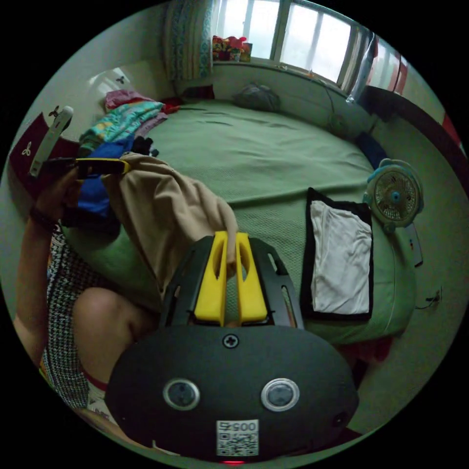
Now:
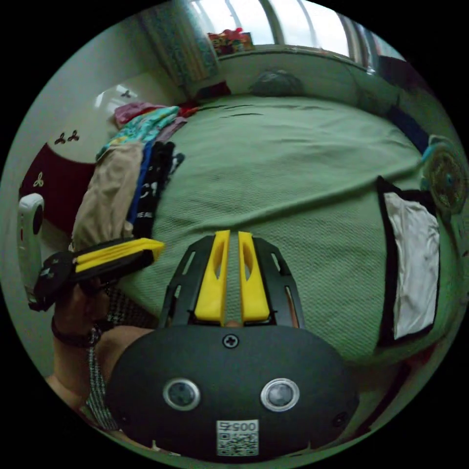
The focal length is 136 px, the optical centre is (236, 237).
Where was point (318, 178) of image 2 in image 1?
[258, 185]
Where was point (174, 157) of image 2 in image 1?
[150, 151]
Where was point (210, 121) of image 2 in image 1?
[187, 123]
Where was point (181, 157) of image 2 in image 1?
[156, 153]
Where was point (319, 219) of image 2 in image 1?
[250, 214]
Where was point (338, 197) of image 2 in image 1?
[269, 200]
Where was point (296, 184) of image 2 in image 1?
[239, 188]
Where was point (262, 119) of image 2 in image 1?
[230, 131]
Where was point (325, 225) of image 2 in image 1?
[254, 219]
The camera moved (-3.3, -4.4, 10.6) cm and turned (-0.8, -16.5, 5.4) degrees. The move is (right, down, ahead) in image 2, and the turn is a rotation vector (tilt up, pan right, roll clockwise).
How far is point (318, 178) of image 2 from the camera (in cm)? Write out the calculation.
Same point in image 1: (258, 185)
Lens distortion: too large to triangulate
Depth ≈ 29.9 cm
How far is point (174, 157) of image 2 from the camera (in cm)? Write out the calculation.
Same point in image 1: (150, 151)
Lens distortion: too large to triangulate
Depth ≈ 42.5 cm
